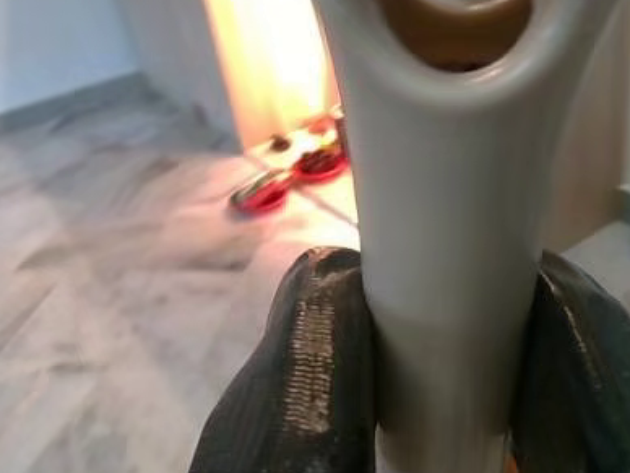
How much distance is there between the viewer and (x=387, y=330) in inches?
3.01

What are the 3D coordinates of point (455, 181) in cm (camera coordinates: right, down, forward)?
(1.3, -0.5, 6.2)

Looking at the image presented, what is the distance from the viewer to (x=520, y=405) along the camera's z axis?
0.084 m

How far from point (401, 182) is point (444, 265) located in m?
0.010

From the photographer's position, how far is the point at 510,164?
61mm

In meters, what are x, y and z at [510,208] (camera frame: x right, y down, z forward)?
(0.020, -0.003, 0.065)

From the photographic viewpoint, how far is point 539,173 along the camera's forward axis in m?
0.065

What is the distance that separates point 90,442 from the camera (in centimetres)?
113.7

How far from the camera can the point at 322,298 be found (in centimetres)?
7.8

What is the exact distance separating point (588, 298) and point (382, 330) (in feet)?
0.084

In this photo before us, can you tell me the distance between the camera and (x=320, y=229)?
157.5 cm

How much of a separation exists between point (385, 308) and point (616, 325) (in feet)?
0.089

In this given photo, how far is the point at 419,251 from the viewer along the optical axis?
2.66 inches

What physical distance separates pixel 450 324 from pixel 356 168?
20mm

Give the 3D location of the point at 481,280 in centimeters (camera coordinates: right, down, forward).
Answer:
(1.8, 0.5, 6.9)

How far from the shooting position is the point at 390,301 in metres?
0.074
